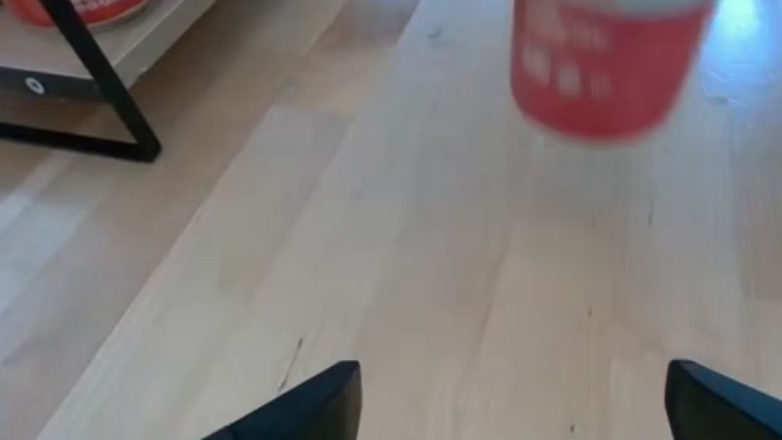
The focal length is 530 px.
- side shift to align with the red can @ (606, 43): Right by 3 cm.
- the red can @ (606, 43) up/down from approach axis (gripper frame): Up by 7 cm.
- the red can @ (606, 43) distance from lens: 15 cm.
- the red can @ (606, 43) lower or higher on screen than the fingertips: Higher.
